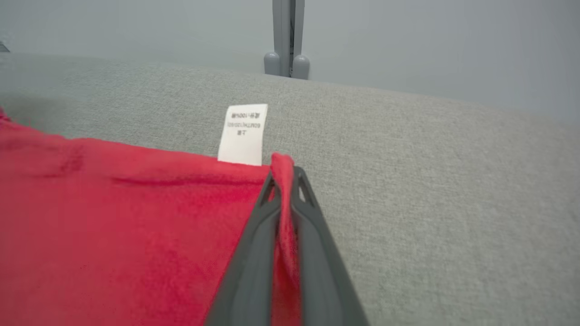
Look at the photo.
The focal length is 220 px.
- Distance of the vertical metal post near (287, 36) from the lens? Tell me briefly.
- The camera sees the vertical metal post near (287, 36) at a depth of 19.0 inches.
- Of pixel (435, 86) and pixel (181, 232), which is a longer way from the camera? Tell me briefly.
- Comparing how far pixel (435, 86) and pixel (181, 232) are from the camera, the farther is pixel (435, 86).
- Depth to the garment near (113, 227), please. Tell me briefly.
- Measured from the camera, the garment near (113, 227) is 5.0 inches away.
